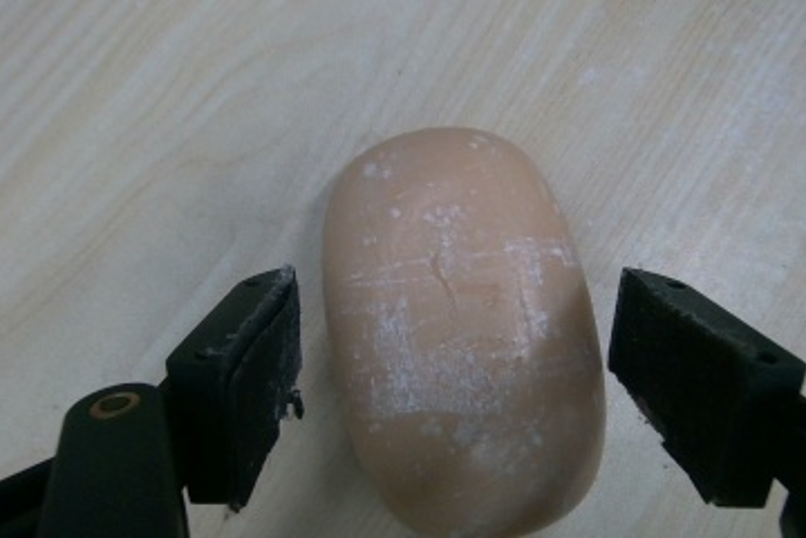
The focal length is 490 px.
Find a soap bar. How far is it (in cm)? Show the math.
Pixel: (462, 321)
Opposite edges: (334, 355), (592, 312)
Span in pixels = sqrt((592 - 334)^2 + (355 - 312)^2) = 262 px
Physical span: about 5.5 cm
Depth = focal length * physical span / span in pixels = 490 * 5.5 / 262 = 10.3 cm
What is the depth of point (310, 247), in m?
0.13
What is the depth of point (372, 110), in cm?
13.2
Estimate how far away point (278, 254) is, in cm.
12.6
